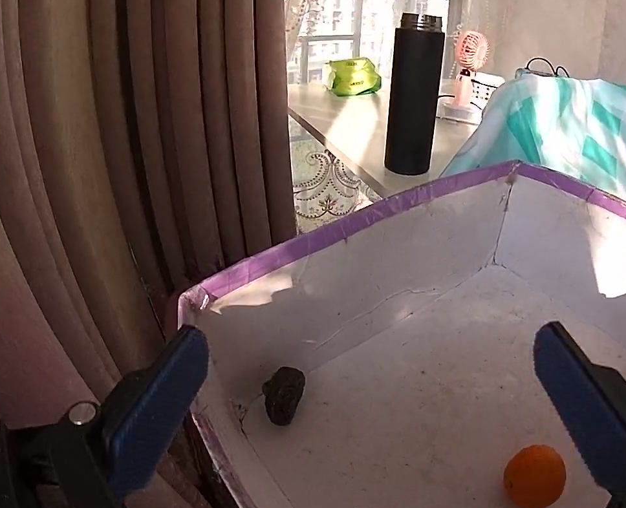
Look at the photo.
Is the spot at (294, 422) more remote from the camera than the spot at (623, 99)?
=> No.
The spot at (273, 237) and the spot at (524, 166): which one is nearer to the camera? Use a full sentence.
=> Looking at the spot at (273, 237) and the spot at (524, 166), the camera sits closer to the spot at (524, 166).
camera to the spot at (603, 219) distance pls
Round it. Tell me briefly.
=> The spot at (603, 219) is at a depth of 27cm.
